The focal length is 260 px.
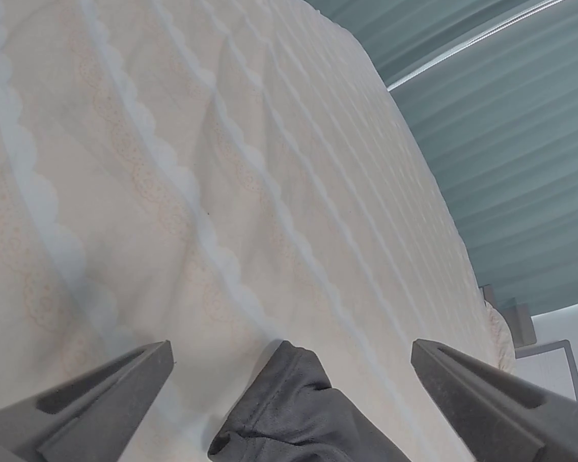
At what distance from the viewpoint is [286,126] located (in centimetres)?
27.3

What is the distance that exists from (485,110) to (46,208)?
1.57 metres

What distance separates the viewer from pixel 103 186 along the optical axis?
0.12m

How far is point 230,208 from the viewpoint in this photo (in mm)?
181

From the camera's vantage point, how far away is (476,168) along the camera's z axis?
1214 millimetres

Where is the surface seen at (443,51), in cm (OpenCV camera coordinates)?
(76.2, -87.7, 101.7)

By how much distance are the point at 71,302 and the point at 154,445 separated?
0.253 feet

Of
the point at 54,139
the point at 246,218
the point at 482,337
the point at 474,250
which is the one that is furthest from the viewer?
the point at 474,250

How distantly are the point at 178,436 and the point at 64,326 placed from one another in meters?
0.07

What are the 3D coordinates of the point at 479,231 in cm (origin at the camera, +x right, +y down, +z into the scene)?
(113.4, 1.2, 136.5)

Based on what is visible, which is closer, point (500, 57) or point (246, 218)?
point (246, 218)

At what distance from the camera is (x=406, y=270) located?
40.1cm

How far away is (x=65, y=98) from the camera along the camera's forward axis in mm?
112

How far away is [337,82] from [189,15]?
0.35 meters

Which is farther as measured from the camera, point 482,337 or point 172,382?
point 482,337

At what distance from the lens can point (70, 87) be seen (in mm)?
115

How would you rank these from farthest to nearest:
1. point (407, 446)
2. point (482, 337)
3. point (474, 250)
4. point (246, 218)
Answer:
point (474, 250)
point (482, 337)
point (407, 446)
point (246, 218)

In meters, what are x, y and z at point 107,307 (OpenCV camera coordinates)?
(-0.084, 0.036, 0.106)

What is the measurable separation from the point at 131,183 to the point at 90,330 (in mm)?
79

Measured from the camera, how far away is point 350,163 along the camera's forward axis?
0.37 m

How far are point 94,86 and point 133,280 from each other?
122mm

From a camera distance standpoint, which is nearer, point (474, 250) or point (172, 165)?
point (172, 165)

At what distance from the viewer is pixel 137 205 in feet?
0.43
